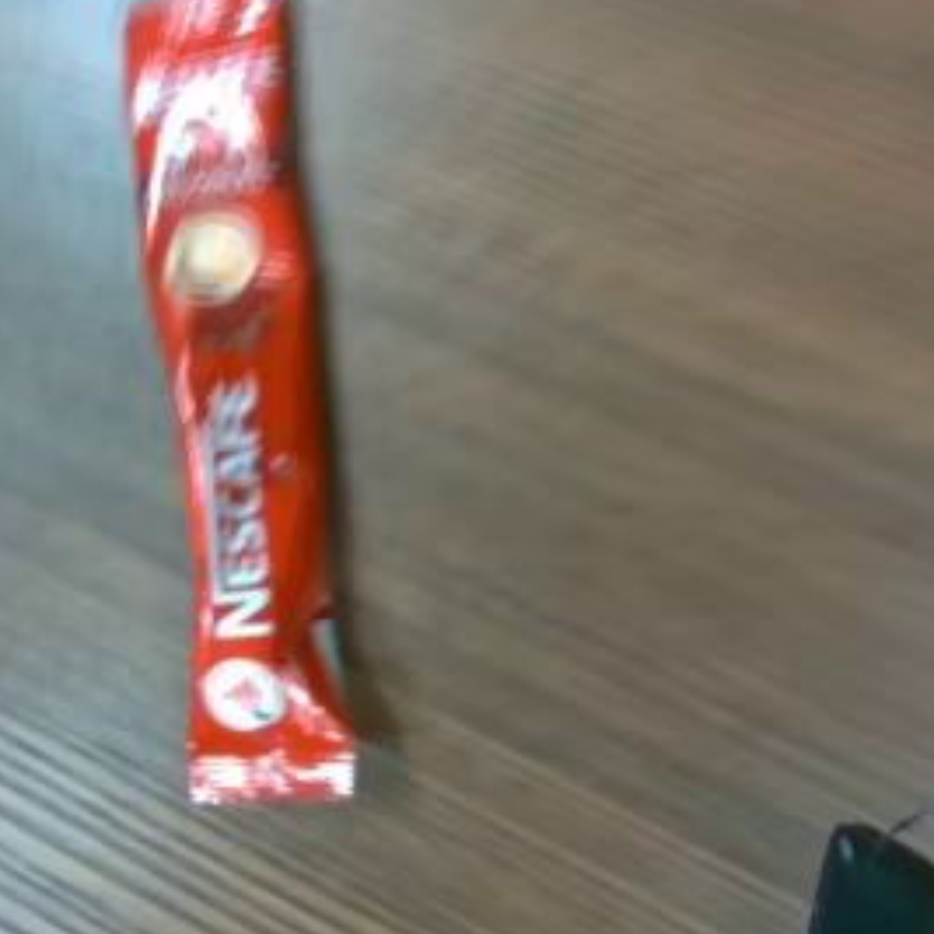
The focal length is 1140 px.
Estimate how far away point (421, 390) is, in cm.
21.4
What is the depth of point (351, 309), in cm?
21.6
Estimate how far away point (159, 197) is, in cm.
21.9
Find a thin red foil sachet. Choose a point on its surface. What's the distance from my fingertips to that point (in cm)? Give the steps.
Where the fingertips would meet: pixel (340, 879), depth ≈ 9.5 cm
Thin red foil sachet: pixel (208, 50), depth ≈ 21.7 cm
Forward = object depth − fingertip depth = 21.7 − 9.5 = 12.2 cm
Right of the fingertips ≈ -2.5 cm
Down from the fingertips ≈ -11.4 cm
Distance = √(forward² + right² + down²) = √(12.2² + (-2.5)² + (-11.4)²) = 16.9 cm
